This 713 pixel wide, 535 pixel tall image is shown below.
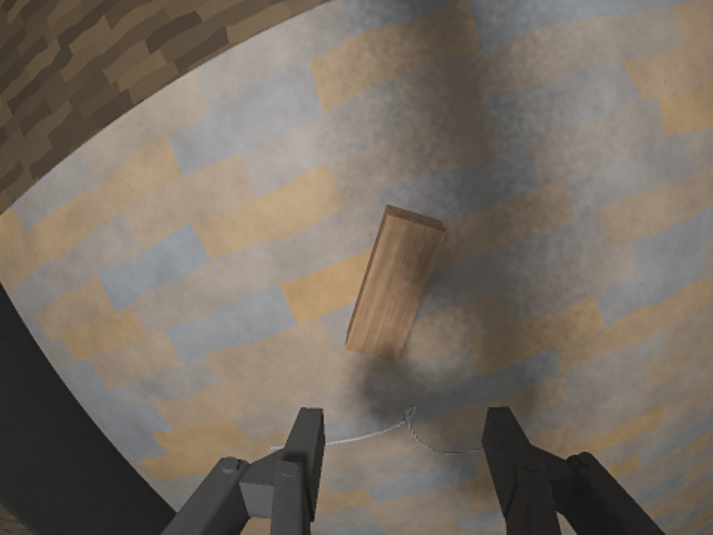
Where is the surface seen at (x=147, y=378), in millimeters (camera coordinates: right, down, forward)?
(-233, 123, 424)

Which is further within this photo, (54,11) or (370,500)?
(54,11)

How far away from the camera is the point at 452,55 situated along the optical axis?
0.945 ft

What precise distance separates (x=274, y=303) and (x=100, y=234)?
0.613 feet

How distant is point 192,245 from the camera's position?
0.359 meters

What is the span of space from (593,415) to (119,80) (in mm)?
1257

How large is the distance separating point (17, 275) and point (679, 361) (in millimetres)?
778

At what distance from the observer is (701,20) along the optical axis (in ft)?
0.810

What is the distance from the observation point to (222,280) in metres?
0.371

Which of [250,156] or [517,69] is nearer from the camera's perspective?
[517,69]

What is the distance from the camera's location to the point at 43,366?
484 millimetres

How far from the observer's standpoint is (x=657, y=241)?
33.3cm

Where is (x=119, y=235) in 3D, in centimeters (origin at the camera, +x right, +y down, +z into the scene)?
(-22.5, -3.0, 35.9)

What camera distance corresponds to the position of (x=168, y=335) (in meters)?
0.398

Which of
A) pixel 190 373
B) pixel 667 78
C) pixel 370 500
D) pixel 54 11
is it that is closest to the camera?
pixel 667 78

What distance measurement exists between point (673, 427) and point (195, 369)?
59.8 cm

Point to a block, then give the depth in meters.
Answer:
(394,283), 0.328 meters

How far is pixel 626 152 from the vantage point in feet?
0.999
